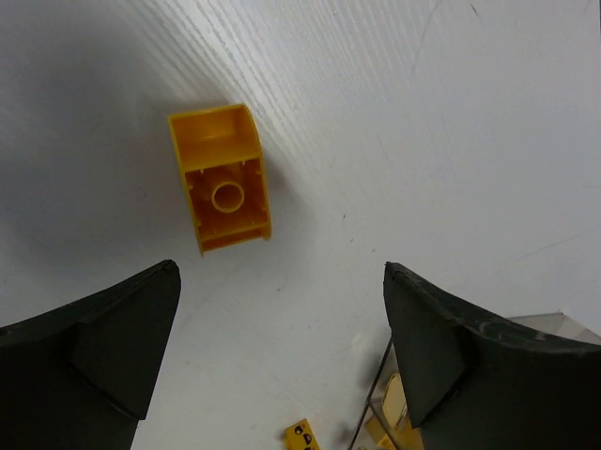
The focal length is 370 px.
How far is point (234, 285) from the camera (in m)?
0.22
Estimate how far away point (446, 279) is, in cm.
28.6
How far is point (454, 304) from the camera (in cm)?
9.8
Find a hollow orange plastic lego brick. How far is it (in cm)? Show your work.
Position in the image: (216, 140)
Opposite edges: (209, 109), (238, 242)
Size in pixels = sqrt((238 - 209)**2 + (242 - 109)**2) = 136 px
Actual size ~ 5.8 cm
Distance from the camera = focal length * actual size / size in pixels = 370 * 5.8 / 136 = 15.8 cm
